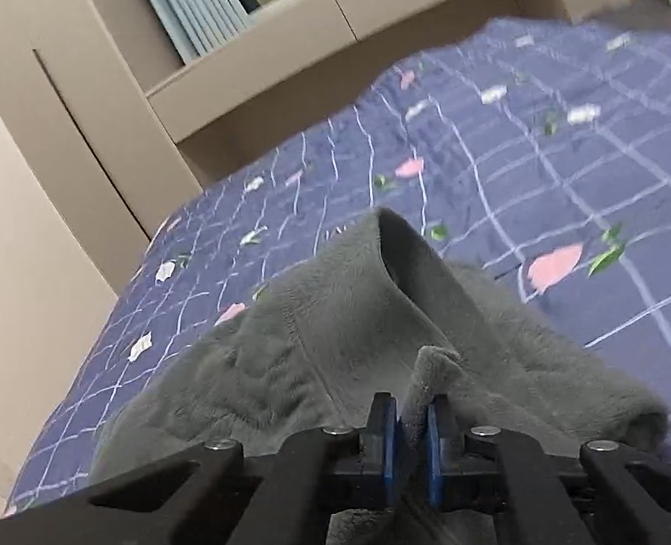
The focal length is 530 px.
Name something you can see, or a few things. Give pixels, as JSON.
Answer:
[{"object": "grey pants", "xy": [334, 344]}]

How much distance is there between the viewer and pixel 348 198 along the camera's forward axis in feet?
2.255

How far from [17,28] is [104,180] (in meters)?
0.648

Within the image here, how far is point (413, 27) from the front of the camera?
5.465ft

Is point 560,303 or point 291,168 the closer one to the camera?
point 560,303

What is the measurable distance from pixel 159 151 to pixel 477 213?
147.5cm

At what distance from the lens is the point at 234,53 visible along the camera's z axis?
5.143ft

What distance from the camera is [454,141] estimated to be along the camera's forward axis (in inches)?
25.02

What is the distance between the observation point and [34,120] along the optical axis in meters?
1.638

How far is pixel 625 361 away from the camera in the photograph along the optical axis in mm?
233

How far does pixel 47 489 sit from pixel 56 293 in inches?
52.71

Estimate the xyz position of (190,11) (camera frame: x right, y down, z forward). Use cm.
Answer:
(-59.0, -99.3, 186.5)

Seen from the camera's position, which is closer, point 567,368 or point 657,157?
point 567,368

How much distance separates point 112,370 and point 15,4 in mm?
1561

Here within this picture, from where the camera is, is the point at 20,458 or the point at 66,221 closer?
the point at 20,458

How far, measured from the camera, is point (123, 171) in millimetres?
1730

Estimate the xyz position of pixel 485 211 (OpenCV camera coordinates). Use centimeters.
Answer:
(12.8, -5.3, 45.0)

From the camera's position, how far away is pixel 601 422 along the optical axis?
0.507 feet
